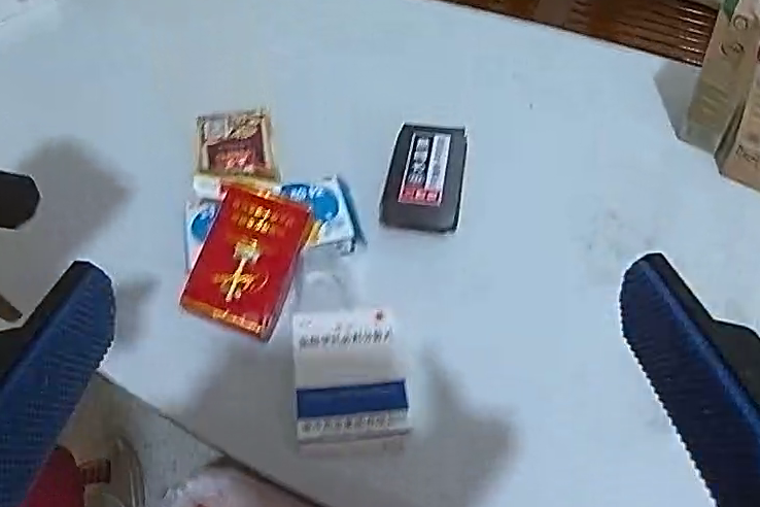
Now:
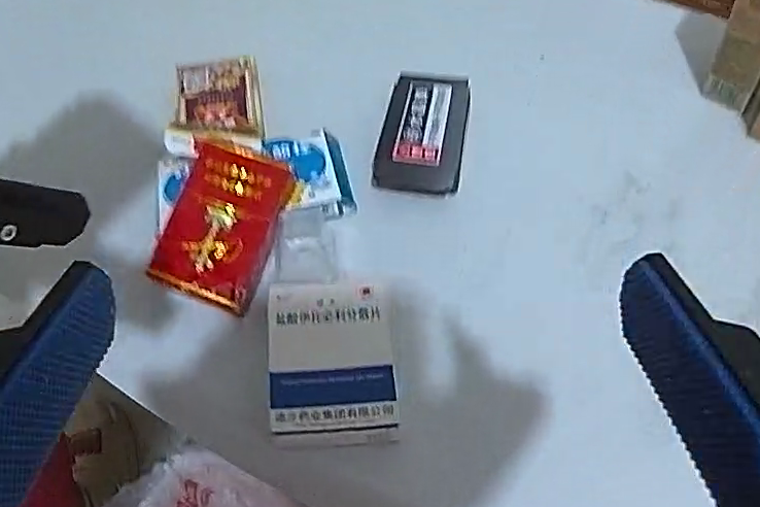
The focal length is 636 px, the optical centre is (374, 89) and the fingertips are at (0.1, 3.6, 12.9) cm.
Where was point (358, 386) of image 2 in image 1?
[374, 398]
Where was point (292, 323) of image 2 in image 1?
[314, 345]
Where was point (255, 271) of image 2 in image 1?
[280, 300]
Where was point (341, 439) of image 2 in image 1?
[360, 446]
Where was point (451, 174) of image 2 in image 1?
[452, 213]
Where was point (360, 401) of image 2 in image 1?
[377, 410]
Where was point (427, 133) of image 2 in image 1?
[429, 177]
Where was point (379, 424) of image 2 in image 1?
[394, 430]
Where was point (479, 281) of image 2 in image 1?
[480, 307]
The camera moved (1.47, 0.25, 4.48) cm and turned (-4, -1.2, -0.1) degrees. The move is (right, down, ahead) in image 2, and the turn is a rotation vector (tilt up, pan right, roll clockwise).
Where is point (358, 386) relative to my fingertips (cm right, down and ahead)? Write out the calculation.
Same point in image 1: (374, 398)
Lens distortion: too large to triangulate
Depth ≈ 27.4 cm
Right of the camera ≈ -0.8 cm
Down from the camera ≈ 13.9 cm
From the fingertips = (right, down, depth) − fingertips = (-0.8, 13.9, 27.4) − (0.1, 3.6, 12.9) = (-0.9, 10.3, 14.5) cm
Between the fingers? no
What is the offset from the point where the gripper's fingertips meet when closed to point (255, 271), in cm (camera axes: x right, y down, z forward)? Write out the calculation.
Same point in image 1: (280, 300)
Lens distortion: small
Without the rotation = (280, 300) rotated by (4, 1.2, 0.1) degrees = (295, 251)
Disparity in x = 295 − 255 = 40 px
Pixels from centre = 295 − 374 = -79 px
Depth = (focal length × move right − pixels from centre × move ahead) ÷ disparity = (636 × 1.47 − (-79) × 4.48) ÷ 40 = (934.92 − (-353.92)) ÷ 40 = 1288.84 ÷ 40 = 32.2 cm
Right of the camera ≈ -6.3 cm
Down from the camera ≈ 9.6 cm
From the fingertips = (right, down, depth) − fingertips = (-6.3, 9.6, 32.2) − (0.1, 3.6, 12.9) = (-6.4, 6.0, 19.3) cm
Between the fingers? no
